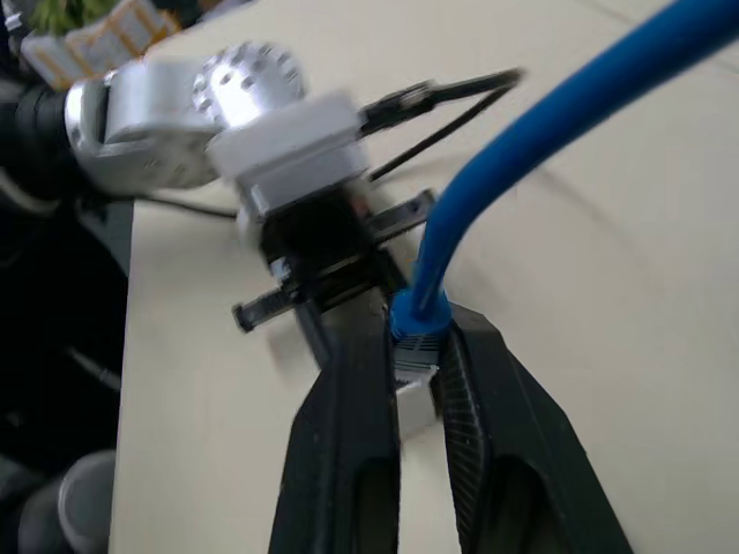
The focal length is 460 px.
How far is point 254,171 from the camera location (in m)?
0.147

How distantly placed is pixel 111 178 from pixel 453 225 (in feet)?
0.762

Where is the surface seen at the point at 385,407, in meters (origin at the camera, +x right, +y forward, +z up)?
(0.003, 0.064, -0.018)

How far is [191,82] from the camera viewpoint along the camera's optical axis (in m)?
0.223

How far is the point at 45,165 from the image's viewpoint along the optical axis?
0.234 meters

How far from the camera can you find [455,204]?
6.2 cm

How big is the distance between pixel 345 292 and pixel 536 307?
89mm

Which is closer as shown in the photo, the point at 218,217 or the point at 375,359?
the point at 375,359

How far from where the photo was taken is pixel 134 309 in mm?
282

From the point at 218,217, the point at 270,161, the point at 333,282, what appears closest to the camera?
the point at 270,161

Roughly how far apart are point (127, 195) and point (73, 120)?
0.164 feet

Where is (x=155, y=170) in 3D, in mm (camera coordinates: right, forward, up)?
(-110, 239, 57)

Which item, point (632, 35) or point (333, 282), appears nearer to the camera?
point (632, 35)

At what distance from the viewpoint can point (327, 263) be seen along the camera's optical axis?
7.41 inches

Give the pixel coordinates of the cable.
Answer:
(433, 320)

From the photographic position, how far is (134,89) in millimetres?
218

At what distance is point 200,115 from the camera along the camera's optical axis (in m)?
0.218
